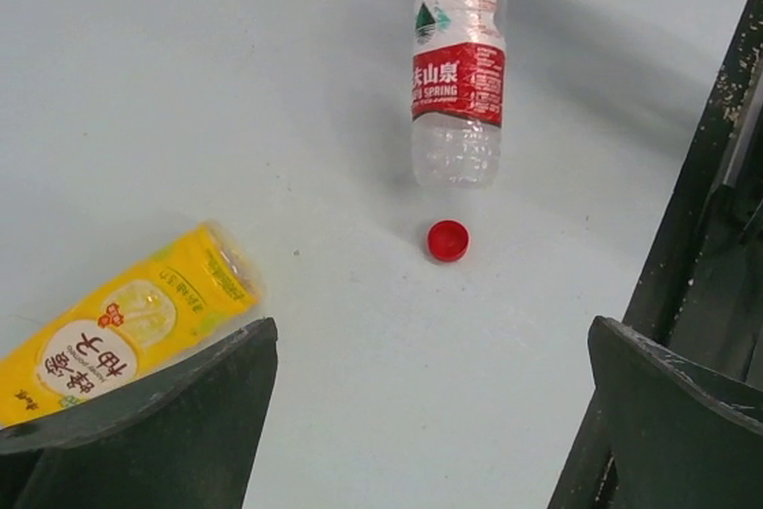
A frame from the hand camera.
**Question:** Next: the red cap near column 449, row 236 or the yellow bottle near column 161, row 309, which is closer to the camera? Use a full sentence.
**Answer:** Comparing how far the red cap near column 449, row 236 and the yellow bottle near column 161, row 309 are from the camera, the nearer is the yellow bottle.

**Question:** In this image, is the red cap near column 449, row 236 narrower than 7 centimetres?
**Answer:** Yes

